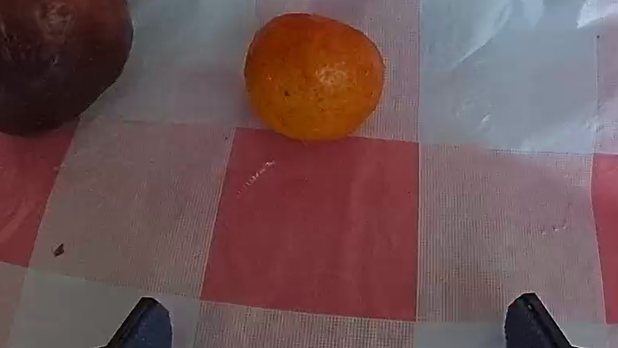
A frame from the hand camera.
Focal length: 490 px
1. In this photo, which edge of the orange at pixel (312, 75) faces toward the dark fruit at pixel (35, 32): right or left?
Left.
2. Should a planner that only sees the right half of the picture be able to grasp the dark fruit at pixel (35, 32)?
No.
